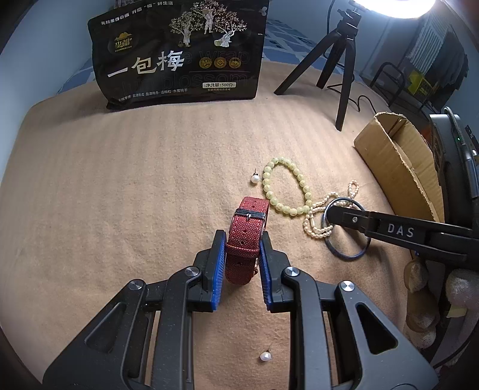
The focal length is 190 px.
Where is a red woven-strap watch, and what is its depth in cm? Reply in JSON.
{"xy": [248, 222], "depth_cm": 10.9}
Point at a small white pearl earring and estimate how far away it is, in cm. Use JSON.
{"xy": [255, 179], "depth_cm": 18.2}
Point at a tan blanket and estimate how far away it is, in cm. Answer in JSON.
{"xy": [107, 199], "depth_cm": 15.1}
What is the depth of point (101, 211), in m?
0.144
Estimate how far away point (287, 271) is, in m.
0.078
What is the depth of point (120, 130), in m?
0.195
